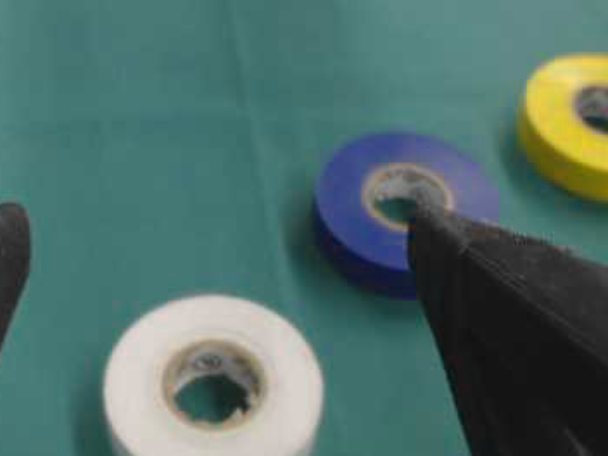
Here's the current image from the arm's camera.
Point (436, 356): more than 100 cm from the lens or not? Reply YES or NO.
NO
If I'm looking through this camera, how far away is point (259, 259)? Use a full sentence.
Point (259, 259) is at a depth of 43.9 cm.
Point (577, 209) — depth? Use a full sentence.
The camera is separated from point (577, 209) by 47.6 cm.
